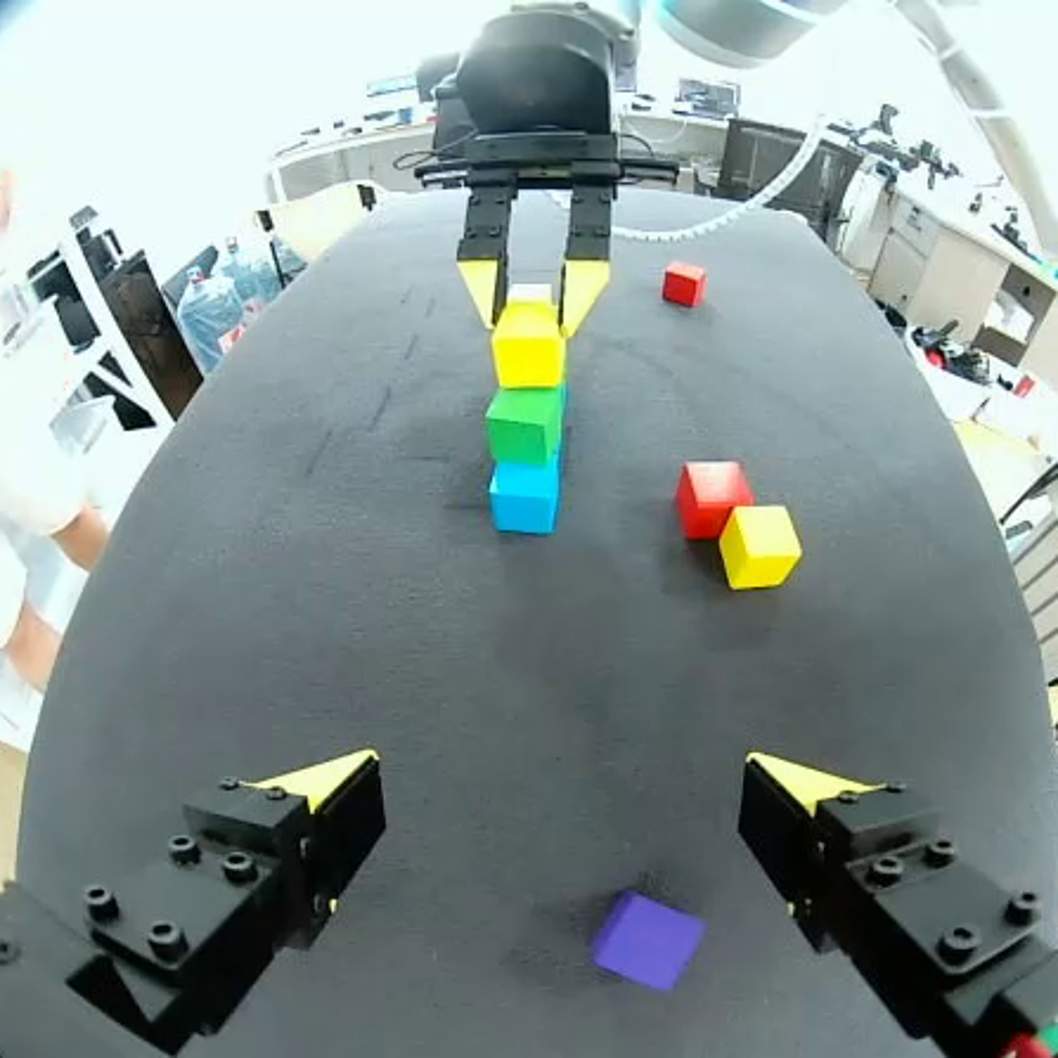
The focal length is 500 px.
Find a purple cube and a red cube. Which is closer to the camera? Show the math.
Purple cube: at (644, 940), depth ≈ 13.9 cm
Red cube: at (713, 486), depth ≈ 24.1 cm
Depths: 13.9 < 24.1
Answer: purple cube
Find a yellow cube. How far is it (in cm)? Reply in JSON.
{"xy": [760, 545], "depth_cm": 22.2}
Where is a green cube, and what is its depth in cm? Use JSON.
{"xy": [524, 420], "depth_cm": 22.3}
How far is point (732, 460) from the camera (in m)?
0.29
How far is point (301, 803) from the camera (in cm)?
6.9
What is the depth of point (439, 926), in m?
0.16
